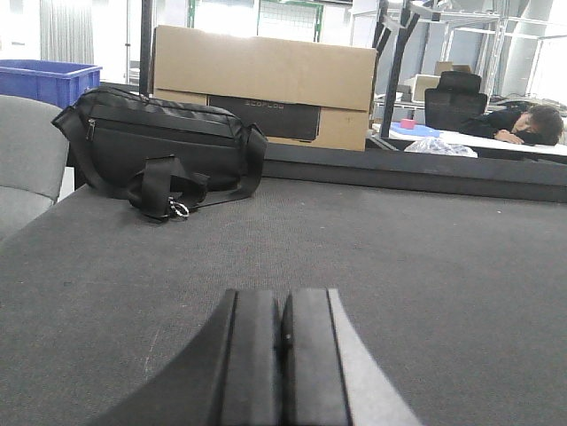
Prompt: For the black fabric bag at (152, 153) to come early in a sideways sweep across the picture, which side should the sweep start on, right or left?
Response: left

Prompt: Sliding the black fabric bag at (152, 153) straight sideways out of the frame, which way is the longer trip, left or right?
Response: right

